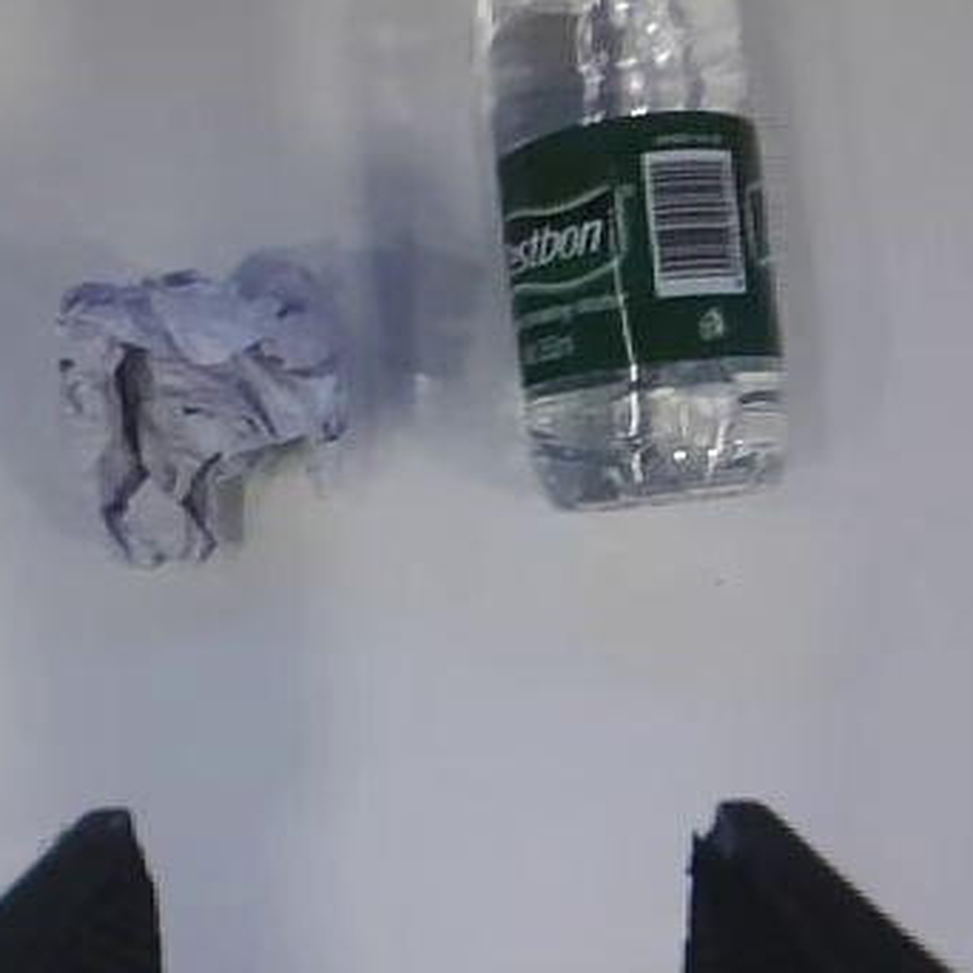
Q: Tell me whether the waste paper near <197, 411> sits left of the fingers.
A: Yes.
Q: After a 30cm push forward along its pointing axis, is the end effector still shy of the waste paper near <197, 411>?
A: No.
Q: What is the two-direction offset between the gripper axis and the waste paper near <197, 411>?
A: 4.4cm to the left; 2.4cm down.
